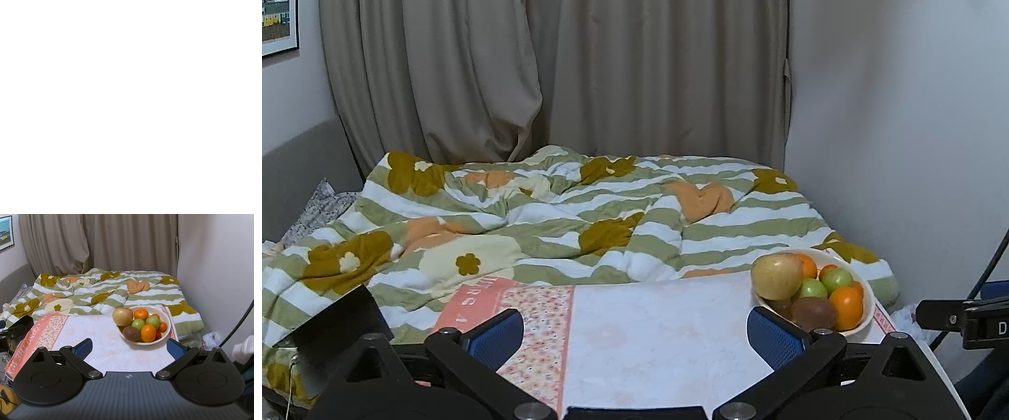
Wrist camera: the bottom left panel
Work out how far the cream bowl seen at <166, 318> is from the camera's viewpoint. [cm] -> 44.9 cm
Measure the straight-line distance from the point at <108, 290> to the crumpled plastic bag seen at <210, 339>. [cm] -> 92.3 cm
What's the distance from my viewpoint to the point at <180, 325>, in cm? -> 59.8 cm
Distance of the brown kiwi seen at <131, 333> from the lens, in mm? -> 355 mm
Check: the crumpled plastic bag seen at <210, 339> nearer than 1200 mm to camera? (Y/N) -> Y
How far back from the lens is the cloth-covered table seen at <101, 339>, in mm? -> 423 mm
